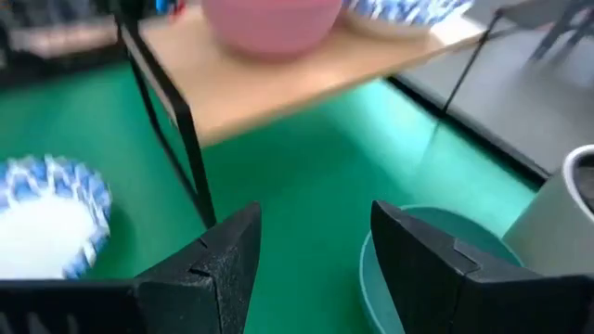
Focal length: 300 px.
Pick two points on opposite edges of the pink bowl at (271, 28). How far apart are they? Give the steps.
Real size: about 11.1 cm
Opposite edges: (213, 29), (329, 29)
Apparent size = 329 - 213 = 116 px
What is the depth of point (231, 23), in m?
0.260
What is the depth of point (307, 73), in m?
0.300
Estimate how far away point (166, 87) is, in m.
0.220
